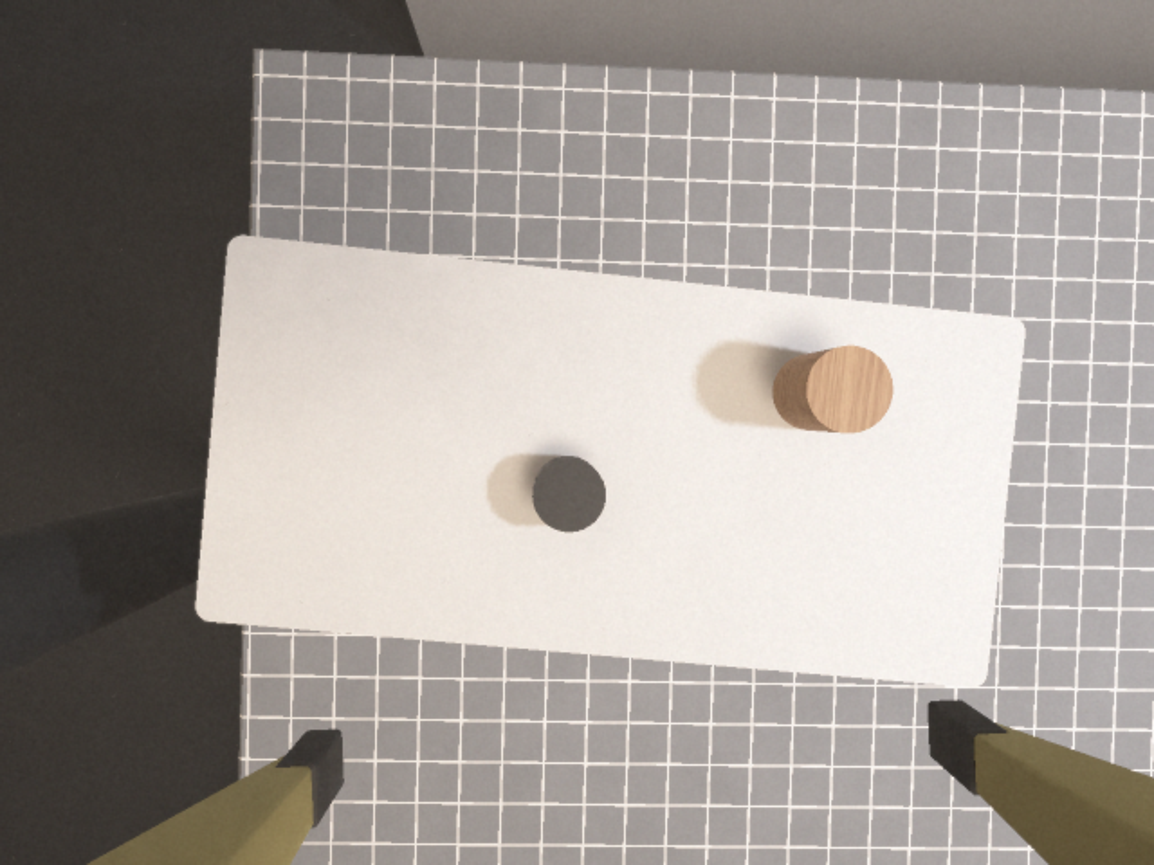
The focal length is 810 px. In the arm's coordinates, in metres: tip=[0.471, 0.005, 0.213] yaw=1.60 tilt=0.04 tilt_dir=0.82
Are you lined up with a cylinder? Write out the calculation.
Cylinder: pixel (568, 494)
Going straight down, the gripper lands at: (575, 523)
Error right in the picture: about -0.004 m
Error up in the picture: about 0.015 m
Picture right, in the arm's axes = (cos(yaw), sin(yaw)) = (cos(1.60), sin(1.60)) = (-0.029, 1.000)
Picture up, in the arm's axes = (-sin(yaw), cos(yaw)) = (-1.000, -0.029)
Move = error right * picture right + error up * picture up = -0.004 * (-0.029, 1.000) + 0.015 * (-1.000, -0.029) = (-0.015, -0.004) m
New position = tip + move = (0.471, 0.005) + (-0.015, -0.004) = (0.456, 0.001) m
Distance to move = sqrt((-0.015)^2 + (-0.004)^2) = 0.016 m
Lined up (within 0.02 m)? 0.016 < 0.02, so yes
